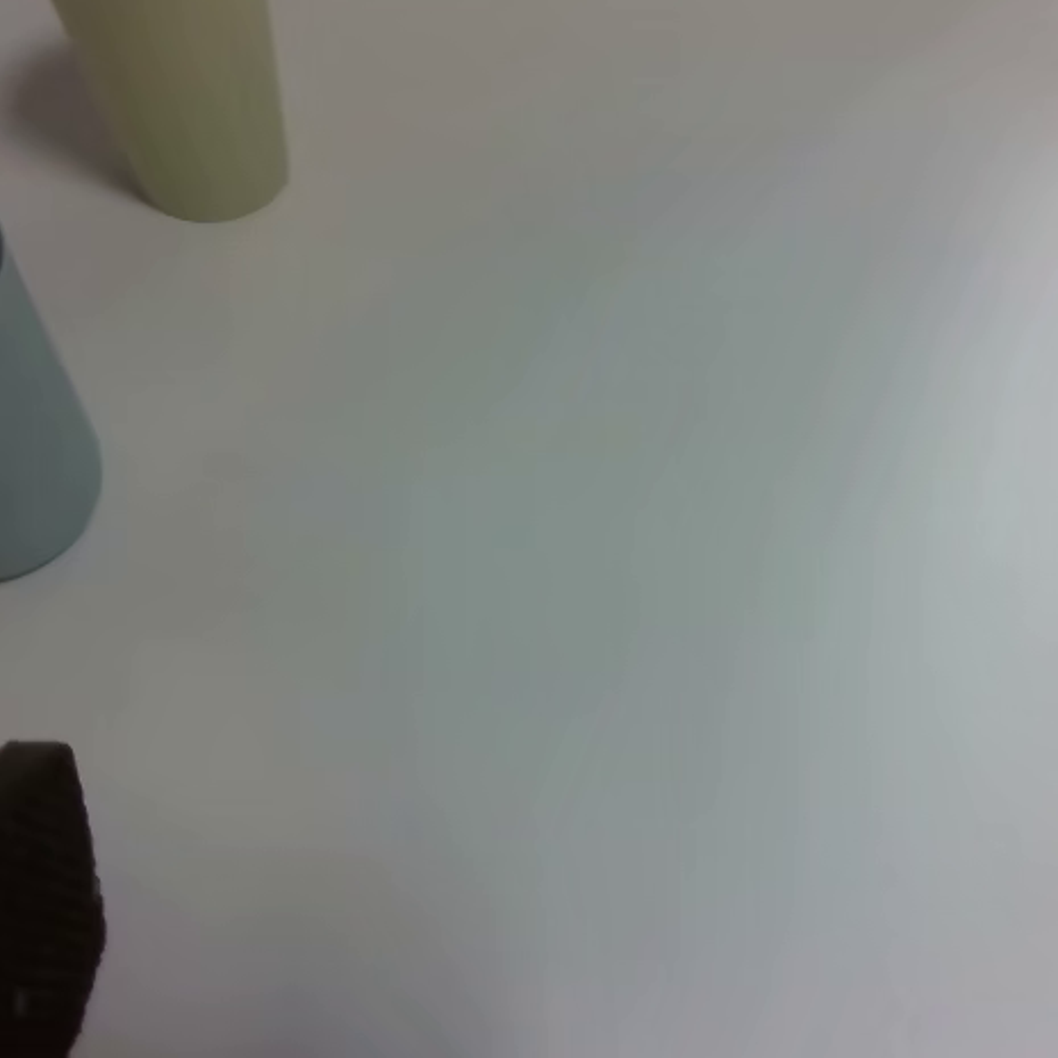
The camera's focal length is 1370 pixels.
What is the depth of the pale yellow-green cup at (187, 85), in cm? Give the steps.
True size ≈ 4.9 cm
Edge pixels: (99, 97), (275, 75)
Apparent size = √((275 - 99)² + (97 - 75)²) = 177 px
Distance from the camera = focal length × true size / apparent size = 1370 × 4.9 / 177 = 37.9 cm
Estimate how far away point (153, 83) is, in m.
0.382
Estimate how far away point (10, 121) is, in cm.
46.8
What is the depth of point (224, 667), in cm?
34.6
